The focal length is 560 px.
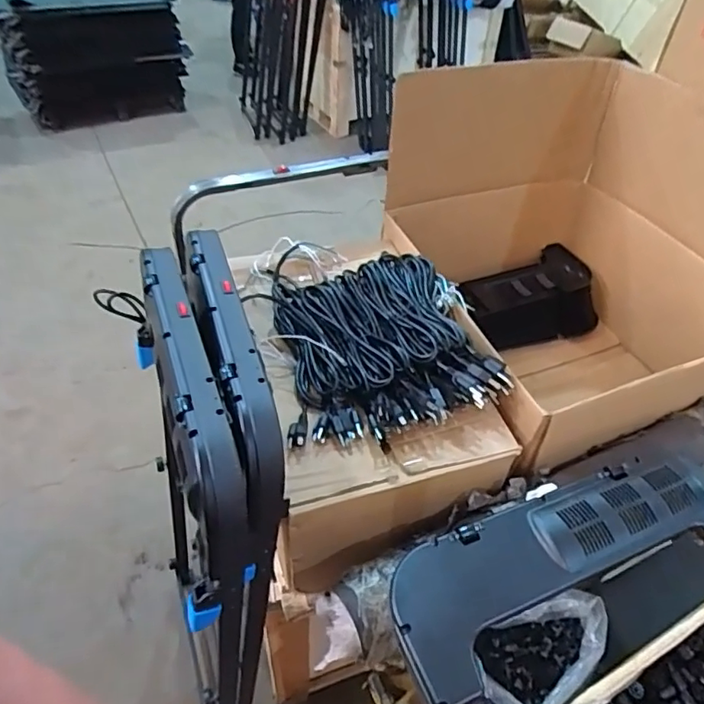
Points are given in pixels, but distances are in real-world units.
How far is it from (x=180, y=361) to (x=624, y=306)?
1030 mm

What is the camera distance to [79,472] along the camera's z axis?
1.816m

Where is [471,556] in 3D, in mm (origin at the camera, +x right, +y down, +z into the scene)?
(146, 250, 679)

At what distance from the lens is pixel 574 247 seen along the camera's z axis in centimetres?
132.3

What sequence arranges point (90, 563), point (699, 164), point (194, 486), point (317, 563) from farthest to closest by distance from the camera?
point (90, 563) → point (699, 164) → point (317, 563) → point (194, 486)

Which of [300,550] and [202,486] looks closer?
[202,486]

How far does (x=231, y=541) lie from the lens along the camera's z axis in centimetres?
63.2

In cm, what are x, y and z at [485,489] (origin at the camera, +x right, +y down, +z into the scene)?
(18.9, 19.6, 78.6)

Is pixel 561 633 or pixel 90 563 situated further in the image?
pixel 90 563

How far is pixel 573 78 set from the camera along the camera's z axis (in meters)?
1.110

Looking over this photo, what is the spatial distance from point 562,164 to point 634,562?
2.774 ft

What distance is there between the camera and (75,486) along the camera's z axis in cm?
178.3

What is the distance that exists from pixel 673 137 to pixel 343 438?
2.871 ft

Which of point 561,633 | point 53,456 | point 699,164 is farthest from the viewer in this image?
point 53,456

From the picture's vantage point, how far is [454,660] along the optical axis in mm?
592

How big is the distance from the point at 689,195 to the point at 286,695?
135.6cm

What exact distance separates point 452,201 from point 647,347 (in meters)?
0.546

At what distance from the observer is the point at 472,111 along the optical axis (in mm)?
1139

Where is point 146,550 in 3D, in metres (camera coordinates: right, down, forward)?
(-0.579, 0.565, 1.600)

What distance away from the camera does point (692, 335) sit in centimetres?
117.7

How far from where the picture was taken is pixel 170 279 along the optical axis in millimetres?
774

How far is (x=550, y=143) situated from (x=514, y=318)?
0.394m

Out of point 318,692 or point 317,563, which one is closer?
point 317,563
